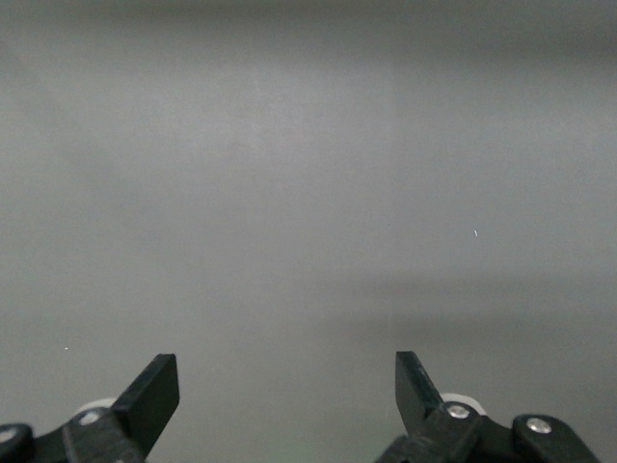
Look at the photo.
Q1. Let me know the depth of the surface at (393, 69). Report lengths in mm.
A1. 553

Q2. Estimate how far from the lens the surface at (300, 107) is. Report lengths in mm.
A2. 571

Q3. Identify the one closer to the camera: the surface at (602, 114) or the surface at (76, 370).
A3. surface at (602, 114)

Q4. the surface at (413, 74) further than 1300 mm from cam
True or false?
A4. false

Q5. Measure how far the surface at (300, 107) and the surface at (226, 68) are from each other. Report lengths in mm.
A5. 130

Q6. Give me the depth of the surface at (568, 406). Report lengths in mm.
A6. 603

